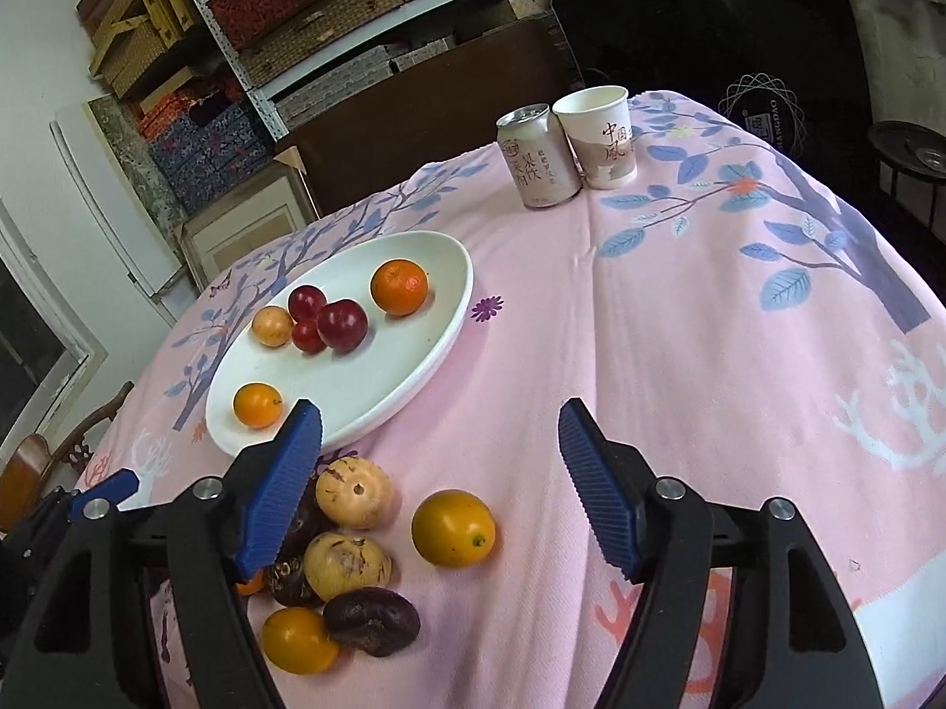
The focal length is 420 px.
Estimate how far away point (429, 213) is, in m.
0.492
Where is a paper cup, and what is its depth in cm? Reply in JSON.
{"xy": [595, 116], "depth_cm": 31.1}
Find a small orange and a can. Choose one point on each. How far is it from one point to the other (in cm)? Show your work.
Small orange: at (399, 284), depth ~ 32.0 cm
Can: at (531, 137), depth ~ 34.7 cm
Gap in the image plane ~ 17.4 cm
Depth gap = 34.7 - 32.0 = 2.7 cm
Distance = sqrt(gap in the image plane**2 + depth gap**2) = sqrt(17.4**2 + 2.7**2) = 17.6 cm
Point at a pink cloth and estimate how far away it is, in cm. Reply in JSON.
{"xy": [735, 323], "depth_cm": 18.2}
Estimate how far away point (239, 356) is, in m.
0.376
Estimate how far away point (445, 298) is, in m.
0.321
